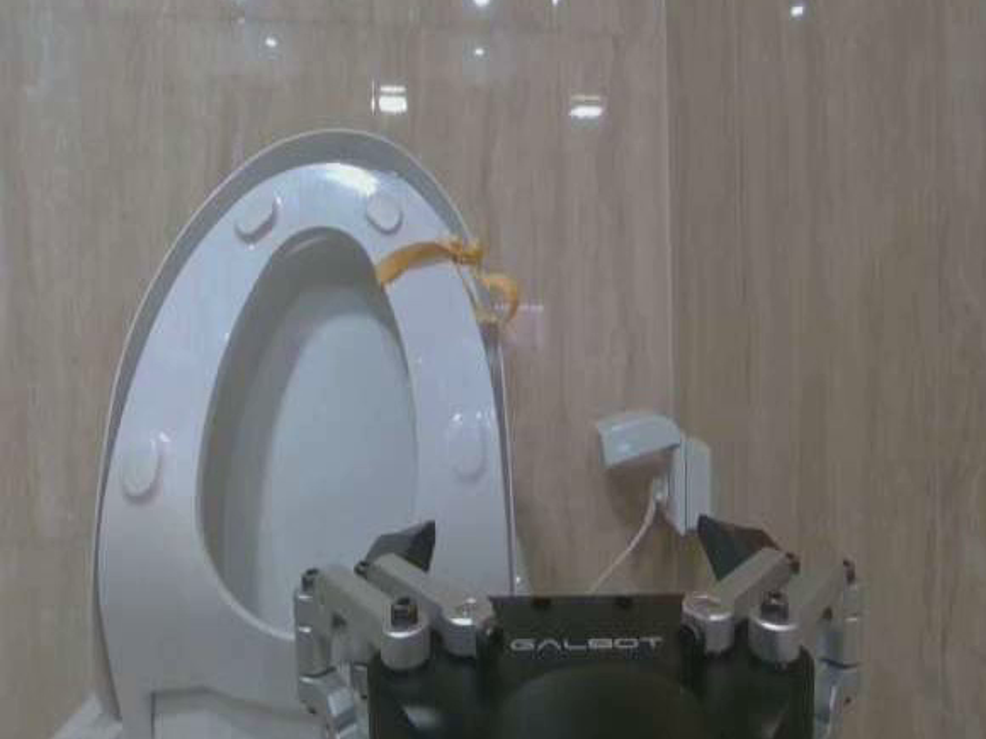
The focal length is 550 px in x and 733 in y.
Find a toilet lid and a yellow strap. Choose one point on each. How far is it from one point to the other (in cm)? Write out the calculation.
Toilet lid: pixel (303, 410), depth ≈ 57.8 cm
Yellow strap: pixel (420, 253), depth ≈ 54.8 cm
Offset in the image plane ≈ 17.7 cm
Depth offset = 57.8 - 54.8 = 3.0 cm
Distance = √(offset in the image plane² + depth offset²) = √(17.7² + 3.0²) = 18.0 cm
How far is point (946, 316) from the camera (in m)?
0.342
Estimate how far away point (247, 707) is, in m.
0.462
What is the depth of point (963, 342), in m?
0.329
